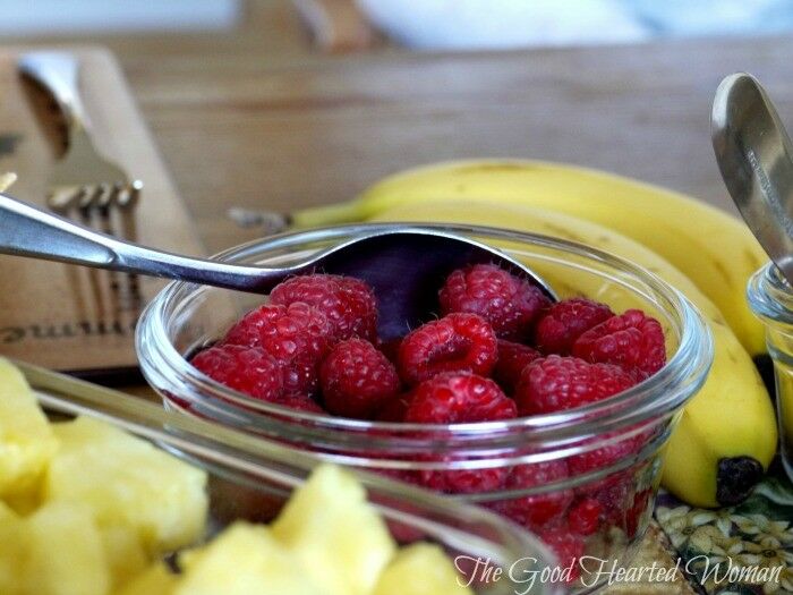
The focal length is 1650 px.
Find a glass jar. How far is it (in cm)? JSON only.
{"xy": [472, 460], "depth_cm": 28.1}
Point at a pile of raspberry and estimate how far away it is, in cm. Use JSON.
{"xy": [450, 370], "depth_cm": 31.1}
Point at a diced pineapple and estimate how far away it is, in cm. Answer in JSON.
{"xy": [128, 484], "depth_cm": 26.0}
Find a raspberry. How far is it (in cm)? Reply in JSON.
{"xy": [566, 384], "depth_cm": 30.0}
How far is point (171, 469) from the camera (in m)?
0.265
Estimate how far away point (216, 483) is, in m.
0.266
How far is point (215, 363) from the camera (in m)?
0.308
